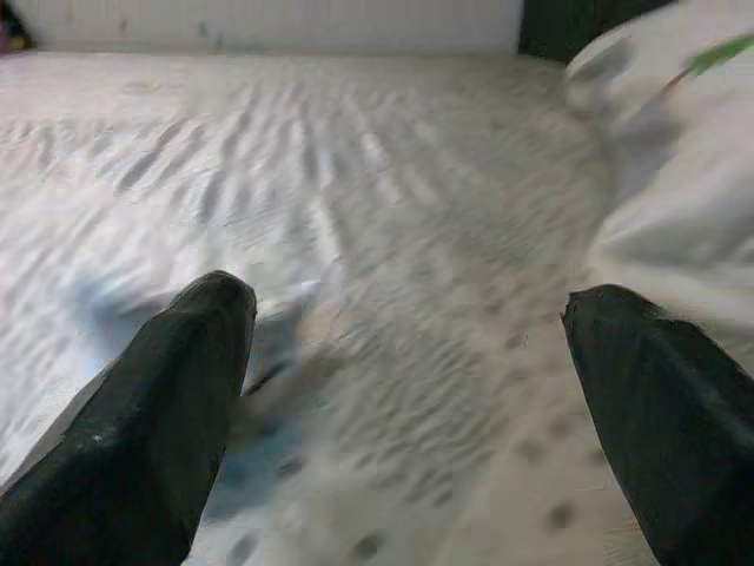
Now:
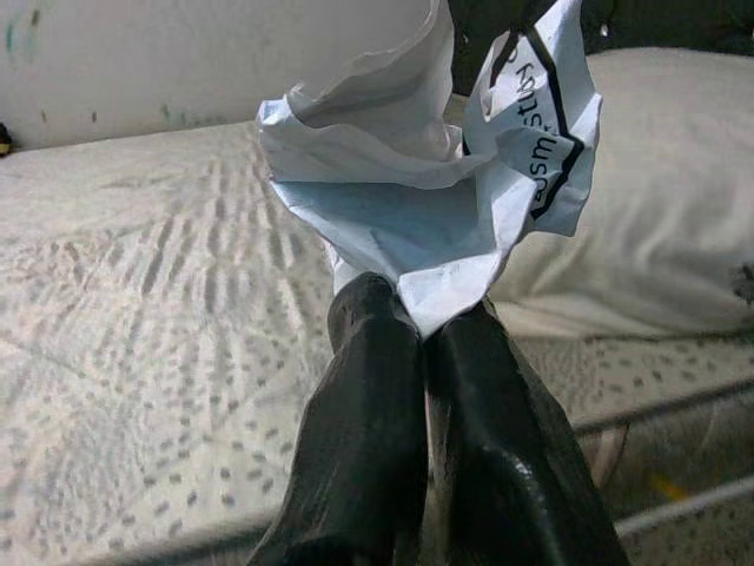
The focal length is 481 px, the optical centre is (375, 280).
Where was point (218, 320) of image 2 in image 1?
[214, 233]
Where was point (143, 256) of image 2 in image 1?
[133, 151]
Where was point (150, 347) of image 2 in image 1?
[102, 253]
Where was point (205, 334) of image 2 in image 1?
[189, 249]
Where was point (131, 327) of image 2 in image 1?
[85, 224]
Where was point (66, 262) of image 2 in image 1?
[36, 145]
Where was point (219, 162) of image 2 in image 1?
[253, 83]
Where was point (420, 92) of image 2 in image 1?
moved
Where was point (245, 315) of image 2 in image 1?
[255, 232]
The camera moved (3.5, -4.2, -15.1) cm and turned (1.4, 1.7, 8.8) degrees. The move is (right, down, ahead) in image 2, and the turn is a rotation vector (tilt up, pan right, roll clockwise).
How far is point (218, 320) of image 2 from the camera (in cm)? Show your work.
Match in image 1: (214, 233)
Lens distortion: small
With the camera's turn undone = (214, 233) rotated by (-1.4, -1.7, -8.8) degrees = (194, 271)
Shift in y = 271 − 320 = -49 px
Pixels from centre = 271 − 280 = -9 px
Depth = (focal length × move down − pixels from centre × move ahead) ÷ shift = (481 × (-4.2) − (-9) × (-15.1)) ÷ (-49) = (-2020.2 − 135.9) ÷ (-49) = -2156.1 ÷ (-49) = 44.0 cm
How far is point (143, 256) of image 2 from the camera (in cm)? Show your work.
Match in image 1: (133, 151)
Lens distortion: small
With the camera's turn undone = (133, 151) rotated by (-1.4, -1.7, -8.8) degrees = (100, 201)
Shift in y = 201 − 256 = -55 px
Pixels from centre = 201 − 280 = -79 px
Depth = (focal length × move down − pixels from centre × move ahead) ÷ shift = (481 × (-4.2) − (-79) × (-15.1)) ÷ (-55) = (-2020.2 − 1192.9) ÷ (-55) = -3213.1 ÷ (-55) = 58.4 cm
